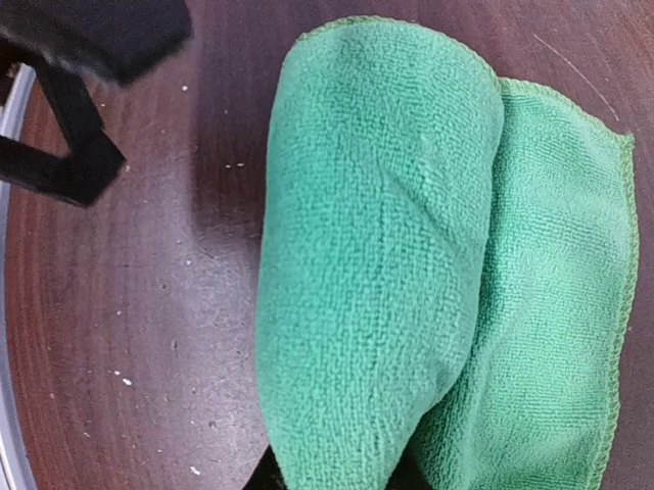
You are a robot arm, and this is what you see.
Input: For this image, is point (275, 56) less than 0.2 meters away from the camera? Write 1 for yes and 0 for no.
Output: 1
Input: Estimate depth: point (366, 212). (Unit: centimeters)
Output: 6.3 centimeters.
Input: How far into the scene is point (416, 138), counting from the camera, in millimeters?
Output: 68 millimeters.
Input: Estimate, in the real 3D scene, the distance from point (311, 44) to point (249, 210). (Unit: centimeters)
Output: 7.1 centimeters.
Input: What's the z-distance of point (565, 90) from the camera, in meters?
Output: 0.113 meters.
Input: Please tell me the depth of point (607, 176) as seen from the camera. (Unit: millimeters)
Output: 89 millimeters.
